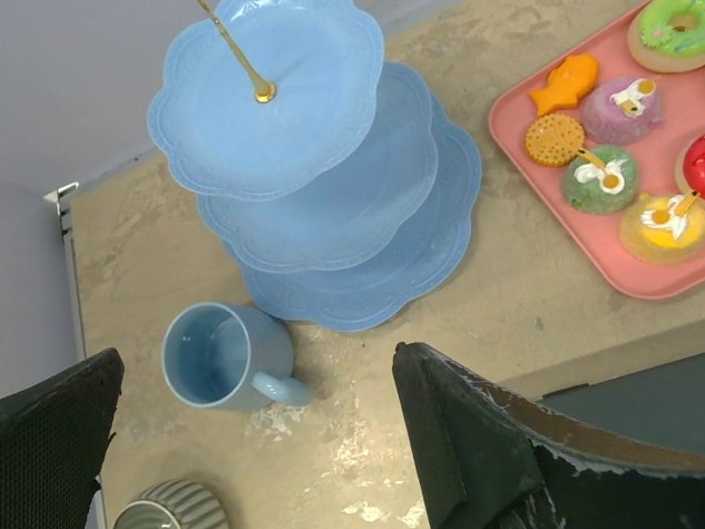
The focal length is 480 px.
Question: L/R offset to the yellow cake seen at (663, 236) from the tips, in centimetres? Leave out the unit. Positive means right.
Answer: 28.4

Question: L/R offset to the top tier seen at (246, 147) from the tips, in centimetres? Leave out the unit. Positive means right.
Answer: -2.0

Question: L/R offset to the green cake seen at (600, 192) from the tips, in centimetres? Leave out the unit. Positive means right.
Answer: 25.1

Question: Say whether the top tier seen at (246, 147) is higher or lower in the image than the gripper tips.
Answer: Higher

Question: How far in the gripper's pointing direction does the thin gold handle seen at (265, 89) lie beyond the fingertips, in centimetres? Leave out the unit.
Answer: 20.3

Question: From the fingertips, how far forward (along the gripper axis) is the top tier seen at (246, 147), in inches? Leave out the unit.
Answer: 6.9

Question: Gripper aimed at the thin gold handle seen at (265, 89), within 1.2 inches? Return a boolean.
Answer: True

